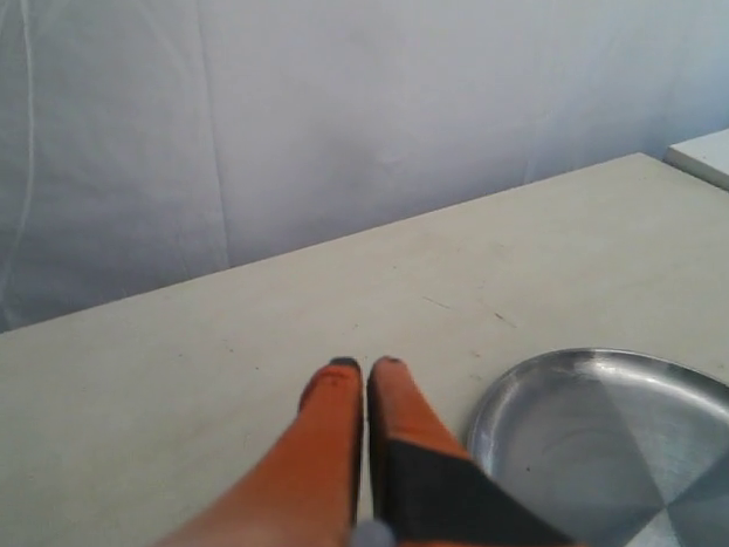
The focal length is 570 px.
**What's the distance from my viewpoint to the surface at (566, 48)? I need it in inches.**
28.1 inches

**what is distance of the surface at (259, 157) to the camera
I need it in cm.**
63.5 centimeters

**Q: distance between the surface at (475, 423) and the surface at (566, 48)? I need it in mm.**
522 millimeters

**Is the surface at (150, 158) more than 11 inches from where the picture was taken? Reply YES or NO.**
YES

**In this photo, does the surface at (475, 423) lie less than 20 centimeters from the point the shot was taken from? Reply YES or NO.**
NO

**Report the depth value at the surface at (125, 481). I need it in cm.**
37.7 centimeters

